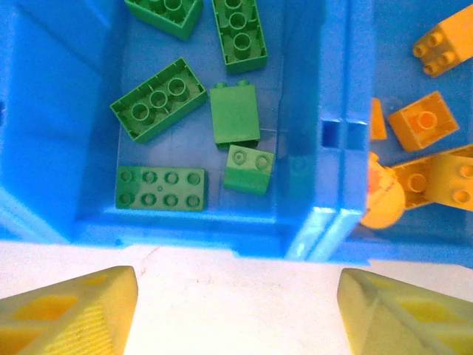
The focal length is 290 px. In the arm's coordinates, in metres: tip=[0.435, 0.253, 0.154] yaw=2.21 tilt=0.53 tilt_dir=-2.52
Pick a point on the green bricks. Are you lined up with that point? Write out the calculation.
Green bricks: pixel (159, 100)
Where the gripper would land: (237, 242)
Error right in the image ≈ -0.060 m
Error up in the image ≈ 0.101 m
Image right, in the arm's axes = (cos(yaw), sin(yaw)) = (cos(2.21), sin(2.21)) = (-0.597, 0.803)
Image up, in the arm's axes = (-sin(yaw), cos(yaw)) = (-0.803, -0.597)
Move = error right * image right + error up * image up = -0.060 * (-0.597, 0.803) + 0.101 * (-0.803, -0.597) = (-0.045, -0.108) m
Target = tip + move = (0.435, 0.253) + (-0.045, -0.108) = (0.390, 0.145) m
Distance to move = sqrt((-0.045)^2 + (-0.108)^2) = 0.117 m
Lined up (within 0.02 m)? 0.117 >= 0.02, so no
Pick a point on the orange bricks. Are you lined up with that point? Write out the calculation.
Orange bricks: pixel (425, 122)
Where the gripper would land: (237, 242)
Error right in the image ≈ 0.137 m
Error up in the image ≈ 0.082 m
Image right, in the arm's axes = (cos(yaw), sin(yaw)) = (cos(2.21), sin(2.21)) = (-0.597, 0.803)
Image up, in the arm's axes = (-sin(yaw), cos(yaw)) = (-0.803, -0.597)
Move = error right * image right + error up * image up = 0.137 * (-0.597, 0.803) + 0.082 * (-0.803, -0.597) = (-0.148, 0.061) m
Target = tip + move = (0.435, 0.253) + (-0.148, 0.061) = (0.287, 0.314) m
Distance to move = sqrt((-0.148)^2 + 0.061^2) = 0.160 m
Lined up (within 0.02 m)? 0.160 >= 0.02, so no
